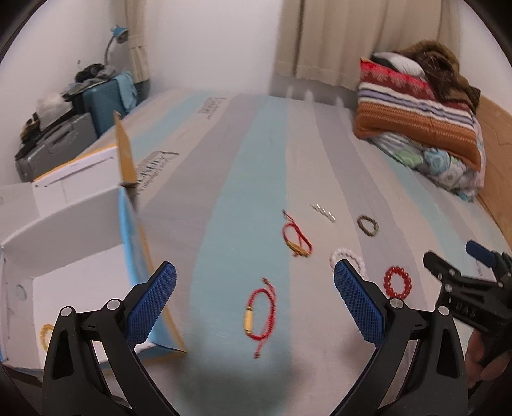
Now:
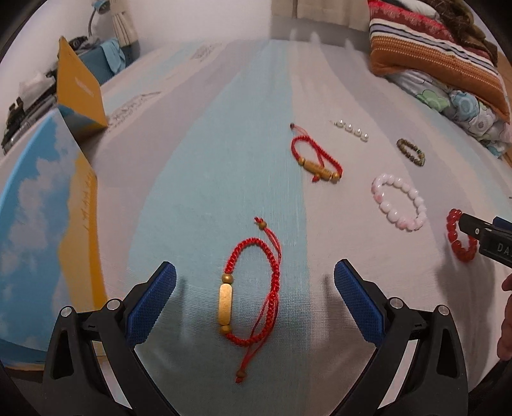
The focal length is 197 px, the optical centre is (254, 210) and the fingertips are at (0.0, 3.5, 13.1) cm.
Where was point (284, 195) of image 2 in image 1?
[278, 264]
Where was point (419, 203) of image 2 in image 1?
[361, 266]
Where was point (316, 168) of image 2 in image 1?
[296, 248]
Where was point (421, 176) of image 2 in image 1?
[370, 245]
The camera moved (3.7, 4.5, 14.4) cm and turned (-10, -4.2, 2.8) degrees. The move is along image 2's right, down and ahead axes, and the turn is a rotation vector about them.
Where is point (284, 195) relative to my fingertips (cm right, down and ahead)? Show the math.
Match in image 1: (278, 264)
Lens distortion: too large to triangulate
Depth by eye ≈ 17.5 cm
Right of the camera = (x − centre x) × depth / focal length = (284 − 254) × 17.5 / 197 = 2.7 cm
Down from the camera = (y − centre y) × depth / focal length = (195 − 210) × 17.5 / 197 = -1.3 cm
From the fingertips = (right, down, depth) − fingertips = (2.7, -1.3, 17.5) − (0.0, 3.5, 13.1) = (2.7, -4.8, 4.4) cm
Between the fingers? no
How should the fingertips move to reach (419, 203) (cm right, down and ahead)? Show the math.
Match in image 1: (361, 266)
Lens distortion: too large to triangulate
Depth by eye ≈ 16.3 cm
Right of the camera ≈ 18.3 cm
Down from the camera ≈ -0.8 cm
From the fingertips = (right, down, depth) − fingertips = (18.3, -0.8, 16.3) − (0.0, 3.5, 13.1) = (18.3, -4.3, 3.2) cm
Between the fingers? no
